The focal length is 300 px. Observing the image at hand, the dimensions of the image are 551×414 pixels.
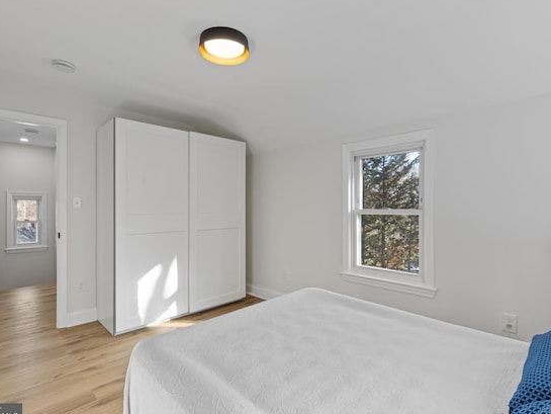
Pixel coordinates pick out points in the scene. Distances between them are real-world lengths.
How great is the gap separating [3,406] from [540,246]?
12.0ft

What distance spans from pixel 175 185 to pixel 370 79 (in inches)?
86.4

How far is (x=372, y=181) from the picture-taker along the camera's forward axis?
10.1 feet

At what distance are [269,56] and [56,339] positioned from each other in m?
3.12

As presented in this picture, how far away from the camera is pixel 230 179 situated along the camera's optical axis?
3.75m

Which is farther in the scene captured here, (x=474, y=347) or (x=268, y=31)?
(x=268, y=31)

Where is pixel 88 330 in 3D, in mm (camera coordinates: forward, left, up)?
(2963, 1870, -1234)

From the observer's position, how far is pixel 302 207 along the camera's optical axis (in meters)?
3.55

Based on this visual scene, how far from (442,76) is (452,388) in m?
2.06

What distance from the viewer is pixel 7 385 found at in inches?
80.0

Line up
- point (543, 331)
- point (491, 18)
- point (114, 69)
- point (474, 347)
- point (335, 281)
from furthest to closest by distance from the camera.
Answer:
point (335, 281) → point (114, 69) → point (543, 331) → point (491, 18) → point (474, 347)

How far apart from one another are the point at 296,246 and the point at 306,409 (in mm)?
2732

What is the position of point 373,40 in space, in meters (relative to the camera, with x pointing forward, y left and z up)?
(1.98, -0.65, 1.10)

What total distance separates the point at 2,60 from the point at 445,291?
13.1 ft

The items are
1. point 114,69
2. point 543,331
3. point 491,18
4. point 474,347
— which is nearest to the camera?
point 474,347

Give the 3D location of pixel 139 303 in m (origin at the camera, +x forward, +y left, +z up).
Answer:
(2.99, 1.38, -0.97)

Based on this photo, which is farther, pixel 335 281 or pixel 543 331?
pixel 335 281

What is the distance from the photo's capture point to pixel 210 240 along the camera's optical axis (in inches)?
141

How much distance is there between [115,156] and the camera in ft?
9.36

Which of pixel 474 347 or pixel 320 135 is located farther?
pixel 320 135

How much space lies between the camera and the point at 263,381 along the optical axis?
1.05 m

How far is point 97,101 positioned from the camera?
3.17m

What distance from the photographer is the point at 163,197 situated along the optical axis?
10.4ft
